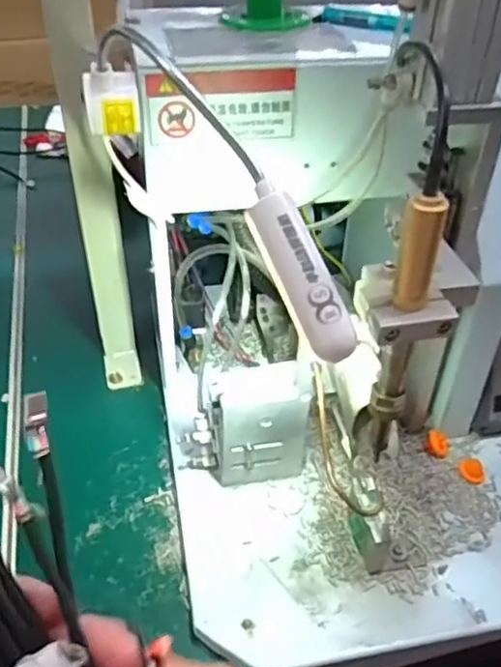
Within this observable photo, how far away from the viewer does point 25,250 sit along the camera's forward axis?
72.3 cm

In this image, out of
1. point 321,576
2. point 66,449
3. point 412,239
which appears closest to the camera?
point 412,239

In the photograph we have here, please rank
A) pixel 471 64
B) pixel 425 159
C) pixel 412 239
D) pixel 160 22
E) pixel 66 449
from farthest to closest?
pixel 66 449 → pixel 160 22 → pixel 425 159 → pixel 471 64 → pixel 412 239

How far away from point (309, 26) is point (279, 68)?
0.094 metres

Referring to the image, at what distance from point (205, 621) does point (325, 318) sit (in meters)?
0.224

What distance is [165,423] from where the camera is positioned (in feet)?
1.732

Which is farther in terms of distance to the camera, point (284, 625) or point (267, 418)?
point (267, 418)

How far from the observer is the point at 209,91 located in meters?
0.390

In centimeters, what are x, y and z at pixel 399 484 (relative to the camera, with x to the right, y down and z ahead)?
(11.0, 11.2, 47.0)

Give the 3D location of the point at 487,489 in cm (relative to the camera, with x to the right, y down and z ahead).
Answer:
(17.5, 11.5, 46.8)

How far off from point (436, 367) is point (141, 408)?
247 mm

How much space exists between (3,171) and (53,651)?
776 millimetres

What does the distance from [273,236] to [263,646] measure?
249 millimetres

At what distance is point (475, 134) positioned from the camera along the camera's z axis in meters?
0.360

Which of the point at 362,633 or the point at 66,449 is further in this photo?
the point at 66,449

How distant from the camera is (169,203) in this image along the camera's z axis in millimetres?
435

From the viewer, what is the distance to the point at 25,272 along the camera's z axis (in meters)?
0.694

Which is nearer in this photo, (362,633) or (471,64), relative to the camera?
(471,64)

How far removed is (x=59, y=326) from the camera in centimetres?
62.6

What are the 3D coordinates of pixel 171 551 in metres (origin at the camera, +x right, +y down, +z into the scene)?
(-0.055, 0.151, 0.442)

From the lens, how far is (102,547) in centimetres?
44.4

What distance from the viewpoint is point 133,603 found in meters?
0.412

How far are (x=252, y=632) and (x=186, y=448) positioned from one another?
15.0 centimetres
